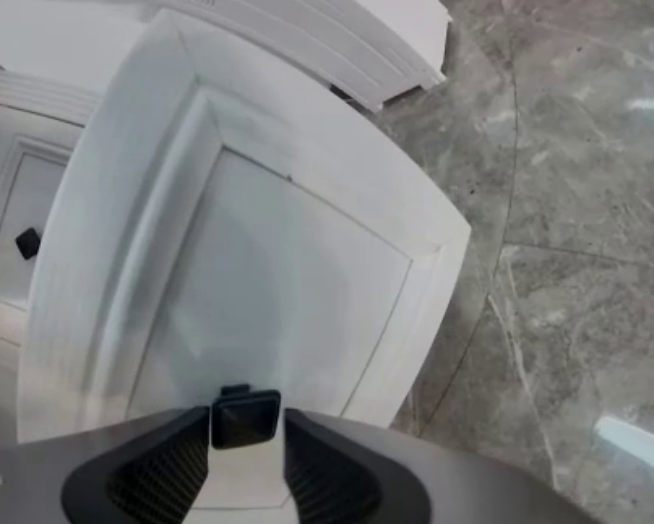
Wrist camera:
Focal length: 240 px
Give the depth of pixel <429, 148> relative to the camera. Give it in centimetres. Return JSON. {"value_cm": 56.6}
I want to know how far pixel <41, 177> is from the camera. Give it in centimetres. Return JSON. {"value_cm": 15.5}
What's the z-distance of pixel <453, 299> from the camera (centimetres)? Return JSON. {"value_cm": 41.6}
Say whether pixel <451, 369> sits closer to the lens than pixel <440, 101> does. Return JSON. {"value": true}
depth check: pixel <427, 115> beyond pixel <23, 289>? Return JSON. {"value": true}
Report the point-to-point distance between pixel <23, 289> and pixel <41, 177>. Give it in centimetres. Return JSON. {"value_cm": 14.1}
